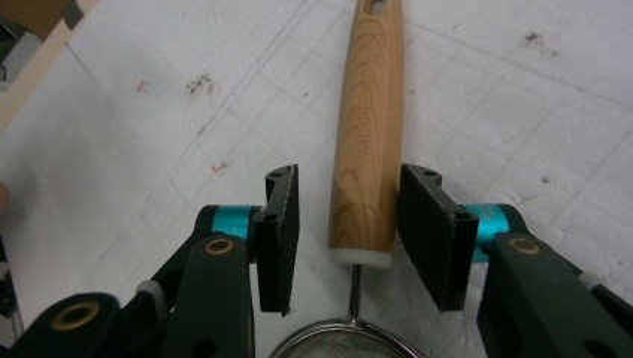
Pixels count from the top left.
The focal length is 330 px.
(1) From where this photo was taken, how far away is point (142,75), in meters? Roughly is fine. Number only.
Solution: 0.21
(2) Estimate the camera's range to point (453,41). Give it in meters. Roughly is fine. Number only.
Solution: 0.13
(3) Which is more close to camera, point (402,114) or point (73,96)?
Solution: point (402,114)
(4) Guess how far point (432,82) is from the lens. Give it in meters. Roughly is fine. Number only.
Solution: 0.13
(5) Say whether point (341,133) is located less than 0.25m from the camera that shot this. Yes or no?
Solution: yes
(6) How far from the camera would you say point (502,75) is, in meters? Roughly is fine. Number only.
Solution: 0.12
